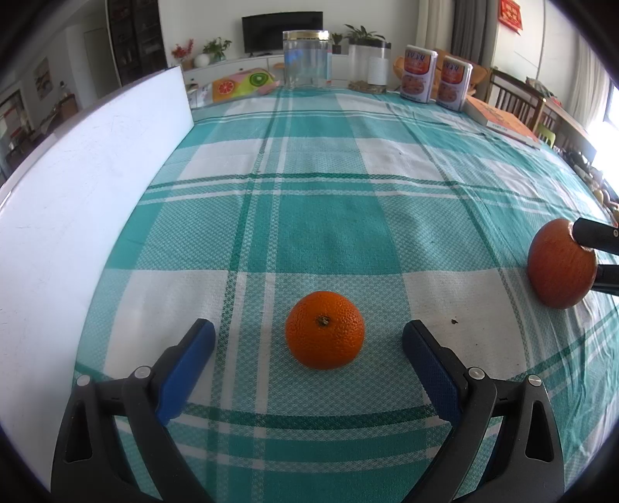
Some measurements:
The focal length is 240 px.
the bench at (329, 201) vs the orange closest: orange
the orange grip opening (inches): 1.3
